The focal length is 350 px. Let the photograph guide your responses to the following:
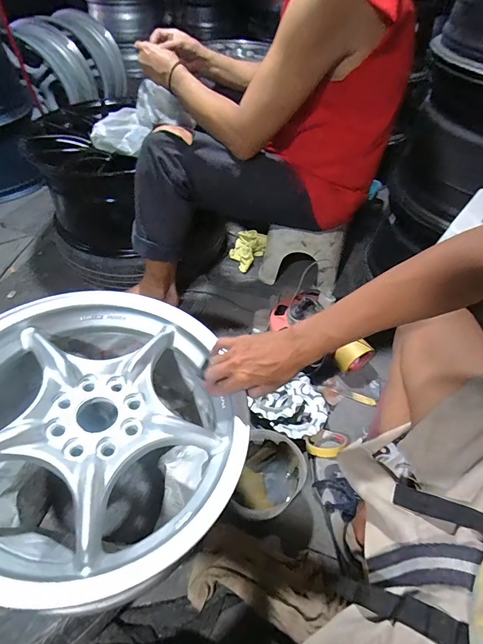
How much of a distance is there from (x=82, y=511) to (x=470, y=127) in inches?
35.36

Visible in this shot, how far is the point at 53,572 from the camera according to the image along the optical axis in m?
0.362

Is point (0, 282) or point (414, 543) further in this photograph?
point (0, 282)

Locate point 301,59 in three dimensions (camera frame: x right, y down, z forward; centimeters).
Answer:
(10.0, -43.7, 58.4)

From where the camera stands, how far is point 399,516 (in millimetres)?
417

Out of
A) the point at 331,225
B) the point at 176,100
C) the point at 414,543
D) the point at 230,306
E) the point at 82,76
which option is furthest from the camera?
the point at 82,76

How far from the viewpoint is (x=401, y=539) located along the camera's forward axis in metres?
0.405

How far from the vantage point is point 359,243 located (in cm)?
119.7

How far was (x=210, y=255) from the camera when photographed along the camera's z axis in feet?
3.636

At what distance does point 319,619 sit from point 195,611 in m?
0.203

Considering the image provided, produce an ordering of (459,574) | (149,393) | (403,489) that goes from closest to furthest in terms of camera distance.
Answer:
(459,574) → (403,489) → (149,393)

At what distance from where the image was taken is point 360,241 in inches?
47.14

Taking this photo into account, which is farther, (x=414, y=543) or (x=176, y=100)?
(x=176, y=100)

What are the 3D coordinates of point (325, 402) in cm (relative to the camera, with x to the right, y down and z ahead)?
(19.5, 18.8, 81.4)

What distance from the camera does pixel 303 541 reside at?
67.2 centimetres

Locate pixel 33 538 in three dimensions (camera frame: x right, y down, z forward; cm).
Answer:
(-25.5, 26.6, 43.0)

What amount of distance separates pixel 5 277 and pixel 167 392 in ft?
2.528

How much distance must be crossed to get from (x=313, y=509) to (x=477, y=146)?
795 mm

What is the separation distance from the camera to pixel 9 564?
358 mm

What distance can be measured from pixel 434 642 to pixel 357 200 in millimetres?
787

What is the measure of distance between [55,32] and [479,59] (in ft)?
4.849

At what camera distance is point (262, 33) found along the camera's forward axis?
120.9 centimetres
